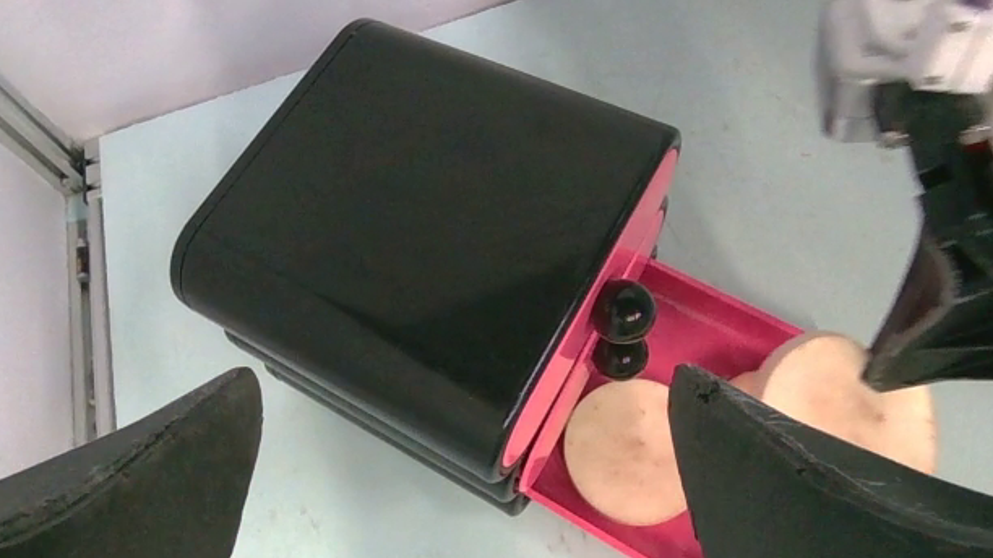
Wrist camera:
Range to the glossy dark round at x=627, y=310?
(a) 54.1 cm
(b) 32.2 cm
Answer: (b)
Could you tell me the width of the glossy dark round at x=627, y=310?
(a) 0.3 cm
(b) 0.6 cm
(c) 2.9 cm
(d) 1.3 cm
Answer: (c)
